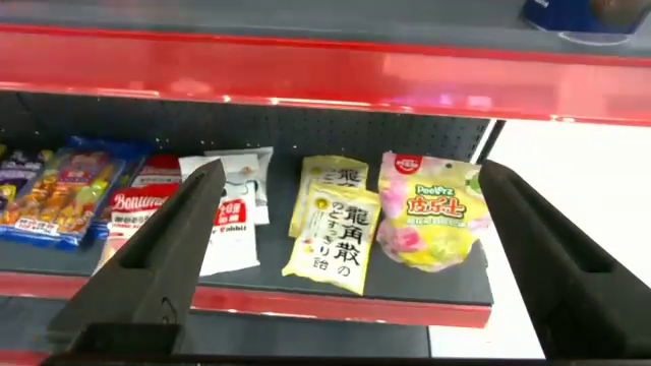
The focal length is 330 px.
Tell me which of pixel (178,32) and pixel (318,229) sits nearer to the lens.
Answer: pixel (178,32)
Tell me which of pixel (449,119) and pixel (532,205) sits nearer to the lens.
Answer: pixel (532,205)
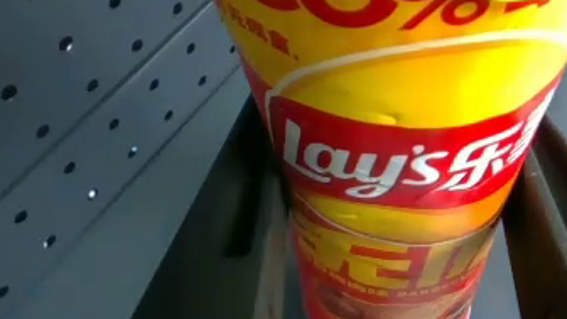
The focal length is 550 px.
Tell me which of pixel (208,112) and pixel (83,306) sits nearer to the lens.
Answer: pixel (83,306)
Tell me which of pixel (419,302) and pixel (127,191) sits nearer to the lens.
Answer: pixel (419,302)
